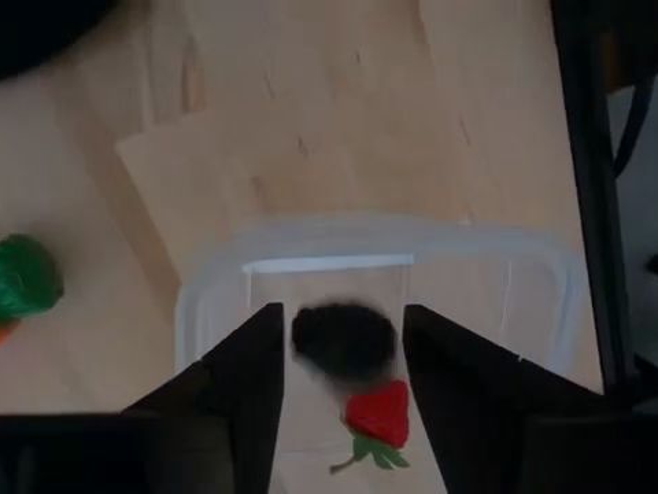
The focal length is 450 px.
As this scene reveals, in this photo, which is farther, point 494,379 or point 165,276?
point 165,276

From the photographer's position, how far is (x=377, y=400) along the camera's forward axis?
0.23 m

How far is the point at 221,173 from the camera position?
0.19 m

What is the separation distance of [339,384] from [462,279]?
0.270 ft

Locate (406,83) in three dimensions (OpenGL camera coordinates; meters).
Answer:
(0.033, 0.070, -0.192)

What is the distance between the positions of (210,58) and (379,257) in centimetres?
11.3

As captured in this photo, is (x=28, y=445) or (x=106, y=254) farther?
(x=106, y=254)

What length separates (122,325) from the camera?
19.6cm

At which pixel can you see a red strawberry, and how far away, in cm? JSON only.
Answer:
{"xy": [379, 413], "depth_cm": 23.7}

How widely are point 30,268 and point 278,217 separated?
9.9 centimetres

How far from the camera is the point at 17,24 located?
14.0 cm

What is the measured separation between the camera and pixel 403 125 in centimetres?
19.7

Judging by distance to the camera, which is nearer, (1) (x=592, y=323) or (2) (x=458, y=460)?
(2) (x=458, y=460)

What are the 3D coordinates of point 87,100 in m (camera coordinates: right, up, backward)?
(-0.095, 0.057, -0.169)

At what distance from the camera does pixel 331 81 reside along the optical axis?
186mm

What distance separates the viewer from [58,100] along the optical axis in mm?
166

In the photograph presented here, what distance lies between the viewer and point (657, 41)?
167mm

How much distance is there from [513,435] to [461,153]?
164mm
